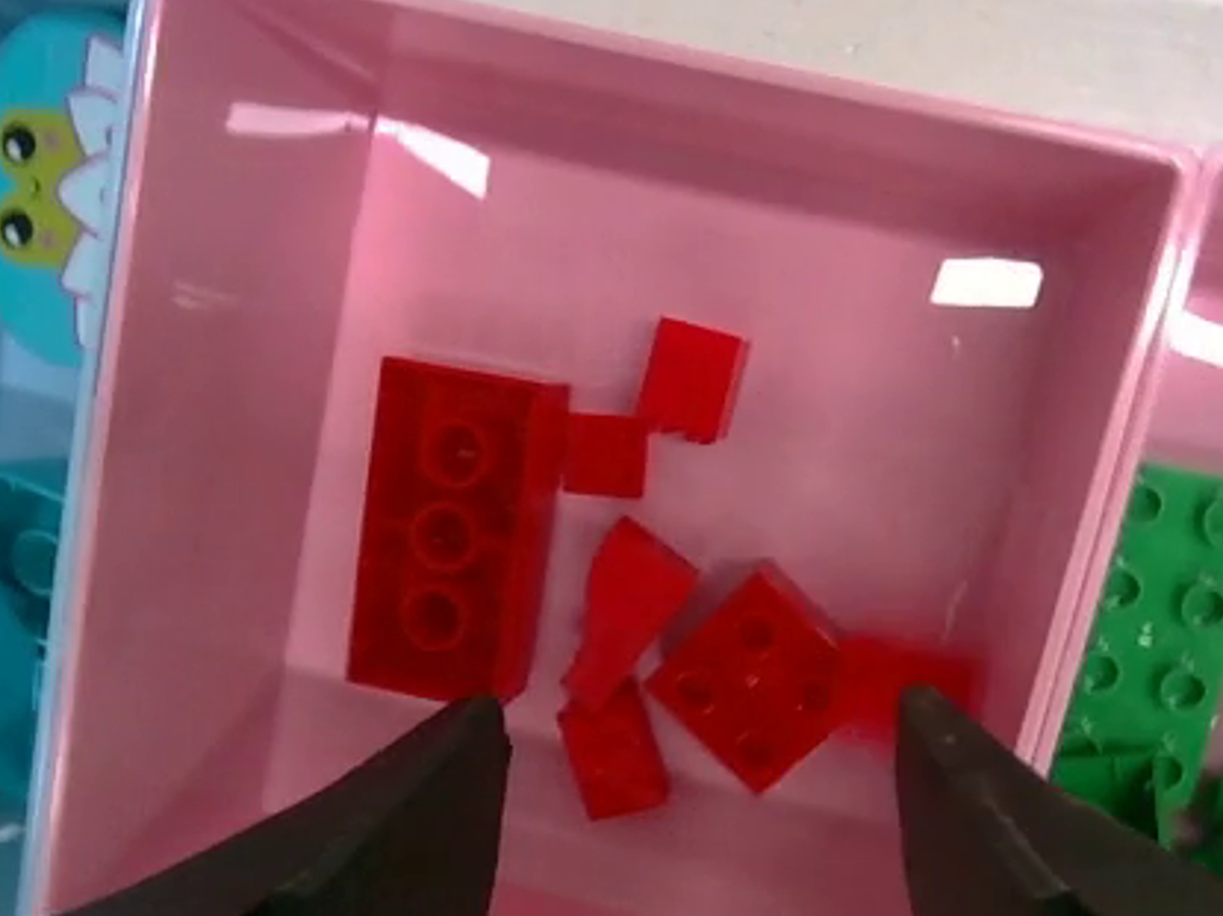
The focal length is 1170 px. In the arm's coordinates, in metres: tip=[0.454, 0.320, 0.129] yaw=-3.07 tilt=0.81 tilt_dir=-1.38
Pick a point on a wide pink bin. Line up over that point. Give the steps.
Wide pink bin: pixel (646, 86)
Spot straight below the gripper: (760, 642)
Offset right in the picture ≈ -0.012 m
Offset up in the picture ≈ 0.089 m
Picture right, in the arm's axes = (cos(yaw), sin(yaw)) = (cos(-3.07), sin(-3.07)) = (-0.997, -0.072)
Picture up, in the arm's axes = (-sin(yaw), cos(yaw)) = (0.072, -0.997)
Move = offset right * picture right + offset up * picture up = -0.012 * (-0.997, -0.072) + 0.089 * (0.072, -0.997) = (0.018, -0.088) m
Target = tip + move = (0.454, 0.320) + (0.018, -0.088) = (0.472, 0.232) m
Length of the move = sqrt(0.018^2 + (-0.088)^2) = 0.090 m
Lined up already (within 0.02 m)? 0.090 >= 0.02, so no
